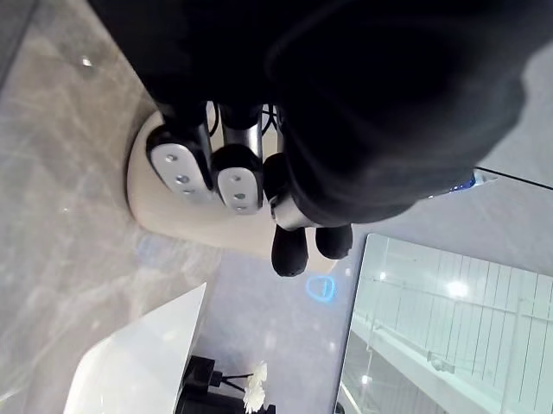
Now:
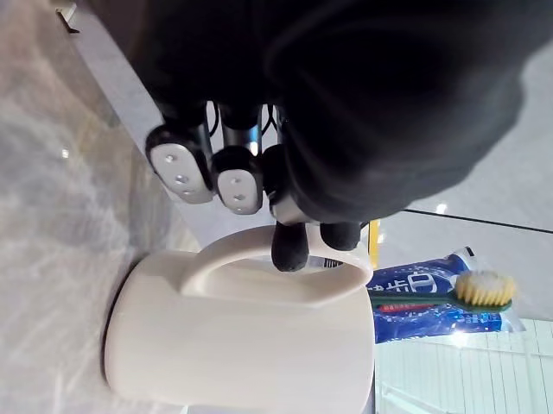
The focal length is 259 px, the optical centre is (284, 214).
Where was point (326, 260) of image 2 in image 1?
hidden
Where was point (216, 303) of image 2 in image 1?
hidden
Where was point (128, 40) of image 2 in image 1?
on the gripper
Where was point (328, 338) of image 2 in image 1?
hidden
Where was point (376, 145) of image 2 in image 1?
on the gripper
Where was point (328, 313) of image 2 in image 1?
hidden
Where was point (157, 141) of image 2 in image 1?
on the gripper
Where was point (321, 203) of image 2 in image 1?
on the gripper
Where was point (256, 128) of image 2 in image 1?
on the gripper
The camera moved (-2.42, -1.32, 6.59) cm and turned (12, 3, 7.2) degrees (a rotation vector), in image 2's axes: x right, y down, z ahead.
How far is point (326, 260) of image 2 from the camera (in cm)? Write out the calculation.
In image 1: hidden, so can't triangulate
Depth by eye ≈ 17.2 cm
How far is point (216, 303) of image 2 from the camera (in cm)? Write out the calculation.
In image 1: hidden, so can't triangulate
Depth by eye ≈ 17.1 cm
